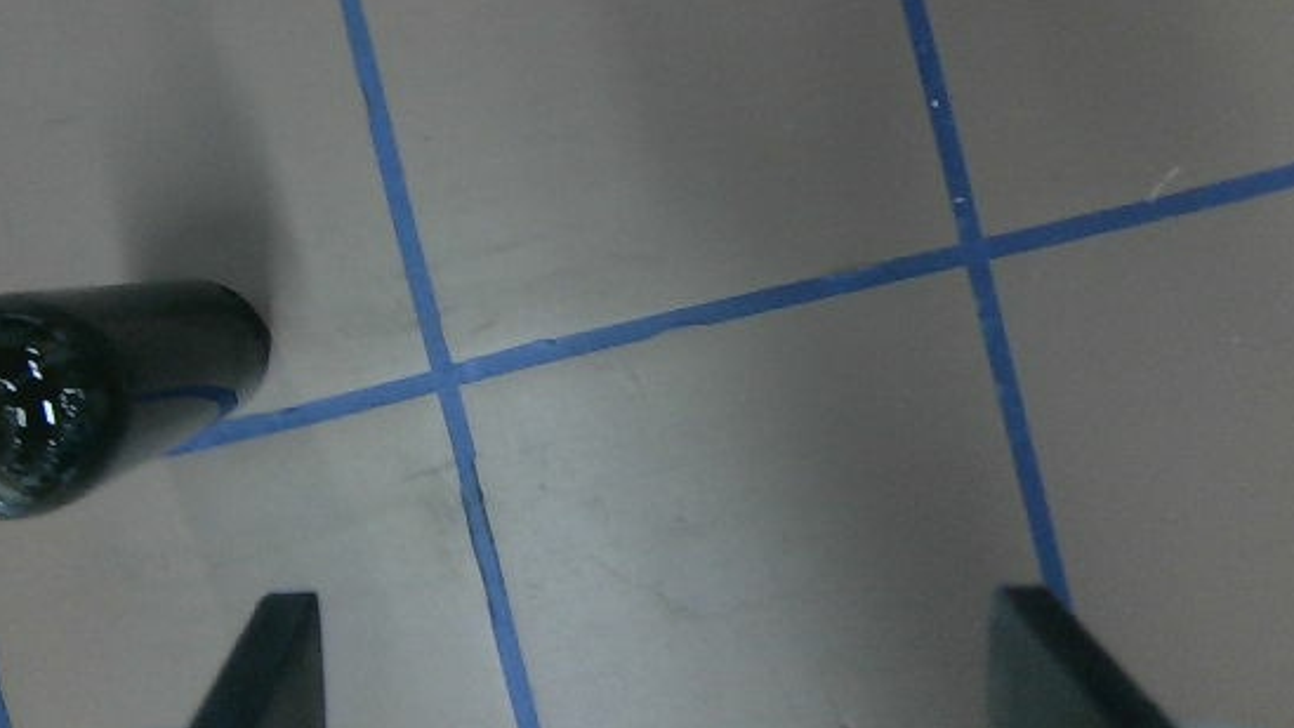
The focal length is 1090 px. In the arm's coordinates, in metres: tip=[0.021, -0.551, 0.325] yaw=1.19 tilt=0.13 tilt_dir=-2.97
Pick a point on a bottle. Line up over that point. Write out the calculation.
Bottle: pixel (34, 394)
Spot straight below the gripper: (643, 357)
Gap right in the image ≈ -0.185 m
Gap up in the image ≈ 0.009 m (as if seen from straight overhead; perspective puts the point's pixel below the landing spot)
Image right, in the arm's axes = (cos(yaw), sin(yaw)) = (cos(1.19), sin(1.19)) = (0.372, 0.928)
Image up, in the arm's axes = (-sin(yaw), cos(yaw)) = (-0.928, 0.372)
Move = gap right × image right + gap up × image up = -0.185 × (0.372, 0.928) + 0.009 × (-0.928, 0.372) = (-0.077, -0.168) m
Target = tip + move = (0.021, -0.551) + (-0.077, -0.168) = (-0.056, -0.719) m
Distance to move = √((-0.077)² + (-0.168)²) = 0.185 m
Lined up to begin with (within 0.02 m)? 0.185 ≥ 0.02, so no
